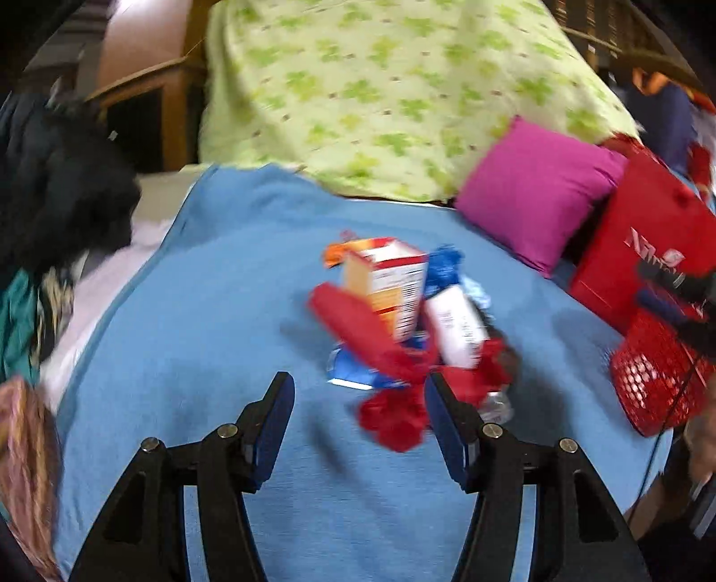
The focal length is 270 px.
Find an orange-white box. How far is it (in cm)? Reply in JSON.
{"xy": [386, 273], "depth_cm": 19.9}
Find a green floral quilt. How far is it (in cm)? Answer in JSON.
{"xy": [379, 97], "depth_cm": 73.2}
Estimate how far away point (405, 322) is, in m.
0.225
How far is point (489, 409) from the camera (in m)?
0.181
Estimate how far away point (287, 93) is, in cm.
65.9
